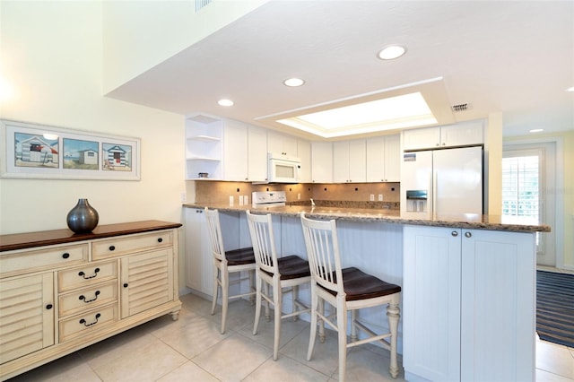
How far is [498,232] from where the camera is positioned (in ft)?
4.55

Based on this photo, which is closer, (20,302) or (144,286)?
(20,302)

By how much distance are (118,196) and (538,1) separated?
132 inches

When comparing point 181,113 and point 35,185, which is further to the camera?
point 181,113

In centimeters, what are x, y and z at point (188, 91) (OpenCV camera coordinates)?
(-90, -92, 235)

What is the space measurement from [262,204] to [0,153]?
2943 mm

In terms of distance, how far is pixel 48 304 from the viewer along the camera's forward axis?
1744 millimetres

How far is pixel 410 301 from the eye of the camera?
1624mm

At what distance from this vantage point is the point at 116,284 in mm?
2084

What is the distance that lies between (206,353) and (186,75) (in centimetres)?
218

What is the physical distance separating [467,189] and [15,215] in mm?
4576

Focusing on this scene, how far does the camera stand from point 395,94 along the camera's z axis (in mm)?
2336

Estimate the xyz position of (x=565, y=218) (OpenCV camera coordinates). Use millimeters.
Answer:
(4530, 445, 4180)

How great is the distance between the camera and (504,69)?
192cm

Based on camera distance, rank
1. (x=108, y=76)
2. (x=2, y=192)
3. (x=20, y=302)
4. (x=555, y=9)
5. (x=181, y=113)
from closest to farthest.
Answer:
1. (x=555, y=9)
2. (x=20, y=302)
3. (x=2, y=192)
4. (x=108, y=76)
5. (x=181, y=113)

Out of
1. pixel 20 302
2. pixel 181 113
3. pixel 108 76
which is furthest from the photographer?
pixel 181 113

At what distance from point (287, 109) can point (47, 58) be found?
2.17 meters

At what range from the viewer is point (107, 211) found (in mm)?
2521

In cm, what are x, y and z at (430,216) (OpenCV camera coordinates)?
(95, 17, 169)

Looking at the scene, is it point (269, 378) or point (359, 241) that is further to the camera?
point (359, 241)

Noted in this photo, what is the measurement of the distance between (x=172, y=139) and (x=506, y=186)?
5.62m

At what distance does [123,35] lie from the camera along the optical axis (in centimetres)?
222

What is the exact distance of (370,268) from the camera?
80.6 inches
